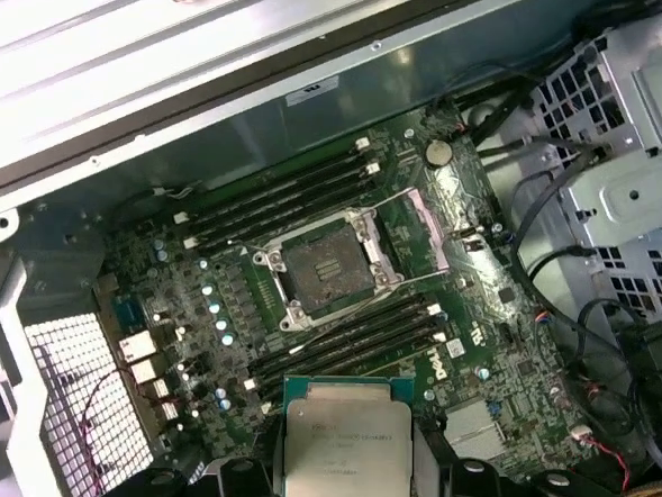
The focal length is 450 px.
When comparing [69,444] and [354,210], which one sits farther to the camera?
[354,210]

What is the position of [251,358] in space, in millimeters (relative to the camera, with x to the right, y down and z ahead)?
(-62, 86, 345)

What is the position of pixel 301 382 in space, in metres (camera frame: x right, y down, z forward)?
(-0.010, 0.046, 0.152)

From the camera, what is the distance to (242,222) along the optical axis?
34.8cm

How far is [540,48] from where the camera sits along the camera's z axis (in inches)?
13.18

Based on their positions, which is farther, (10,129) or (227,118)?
(10,129)

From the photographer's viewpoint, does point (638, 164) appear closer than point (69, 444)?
No

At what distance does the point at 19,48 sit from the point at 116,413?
0.313 m

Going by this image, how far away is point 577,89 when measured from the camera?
31.2cm

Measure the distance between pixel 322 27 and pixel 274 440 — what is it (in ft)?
1.131

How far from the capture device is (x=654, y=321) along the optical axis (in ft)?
1.067

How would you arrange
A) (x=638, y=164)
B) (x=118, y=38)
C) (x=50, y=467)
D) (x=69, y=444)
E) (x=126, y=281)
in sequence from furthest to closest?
1. (x=118, y=38)
2. (x=126, y=281)
3. (x=638, y=164)
4. (x=69, y=444)
5. (x=50, y=467)

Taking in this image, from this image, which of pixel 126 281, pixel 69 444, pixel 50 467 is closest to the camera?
pixel 50 467

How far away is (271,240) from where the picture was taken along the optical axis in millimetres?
348

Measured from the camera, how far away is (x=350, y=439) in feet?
0.489

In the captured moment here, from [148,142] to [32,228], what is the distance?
0.281 feet

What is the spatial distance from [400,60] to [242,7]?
204 mm

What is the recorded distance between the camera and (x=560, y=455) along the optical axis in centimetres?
34.6

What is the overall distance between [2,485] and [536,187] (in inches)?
19.71

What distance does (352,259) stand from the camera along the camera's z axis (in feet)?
1.137

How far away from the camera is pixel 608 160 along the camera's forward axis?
276mm

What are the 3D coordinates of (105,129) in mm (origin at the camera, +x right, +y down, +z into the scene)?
(-101, -53, 197)

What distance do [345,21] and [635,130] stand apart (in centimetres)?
23.4
